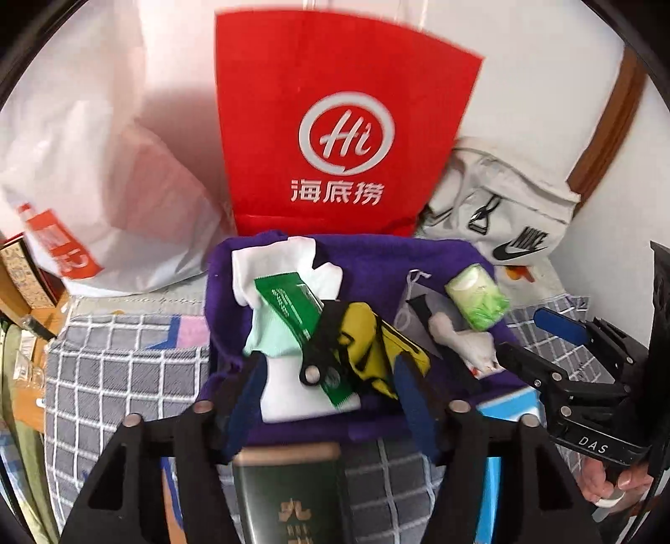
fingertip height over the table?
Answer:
119 millimetres
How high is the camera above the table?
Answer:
246 millimetres
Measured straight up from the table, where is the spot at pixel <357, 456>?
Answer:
0 millimetres
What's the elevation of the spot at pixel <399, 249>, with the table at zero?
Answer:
27 millimetres
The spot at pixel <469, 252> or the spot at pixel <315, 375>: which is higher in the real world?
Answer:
the spot at pixel <315, 375>
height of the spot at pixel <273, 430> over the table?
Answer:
34 millimetres
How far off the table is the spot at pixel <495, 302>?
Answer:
51 millimetres
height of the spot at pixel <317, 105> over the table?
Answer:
182 millimetres
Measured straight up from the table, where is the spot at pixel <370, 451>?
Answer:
0 millimetres
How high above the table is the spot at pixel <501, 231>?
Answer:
76 millimetres
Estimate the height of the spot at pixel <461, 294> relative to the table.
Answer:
30 millimetres
